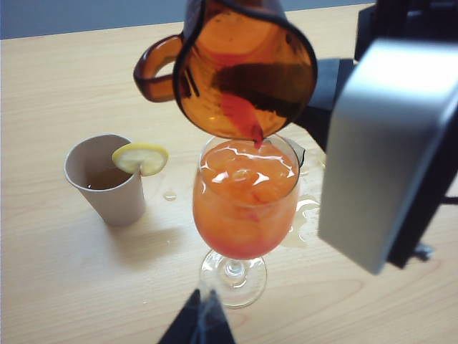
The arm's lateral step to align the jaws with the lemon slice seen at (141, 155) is 8.6 cm to the left.
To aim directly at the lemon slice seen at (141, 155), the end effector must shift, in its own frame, down.
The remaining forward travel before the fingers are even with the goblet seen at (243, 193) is 10.5 cm.
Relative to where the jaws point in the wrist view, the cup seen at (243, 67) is 5.0 cm up.
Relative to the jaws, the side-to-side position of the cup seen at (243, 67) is 1.2 cm to the right.
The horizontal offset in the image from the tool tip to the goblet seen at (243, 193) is 1.4 cm to the right.
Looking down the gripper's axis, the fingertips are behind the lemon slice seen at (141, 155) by 22.5 cm.
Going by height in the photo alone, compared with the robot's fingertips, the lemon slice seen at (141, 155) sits higher.
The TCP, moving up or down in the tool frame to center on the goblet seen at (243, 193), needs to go 3.0 cm down.
